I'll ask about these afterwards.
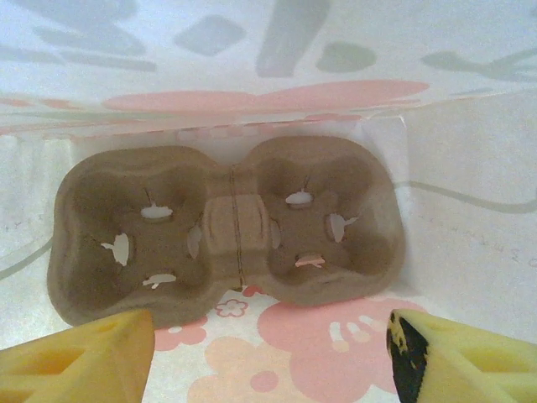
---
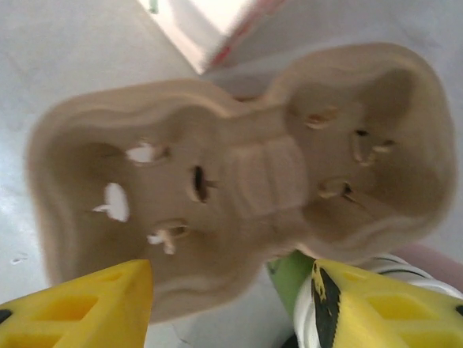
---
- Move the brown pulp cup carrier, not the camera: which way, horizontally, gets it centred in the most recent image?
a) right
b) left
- b) left
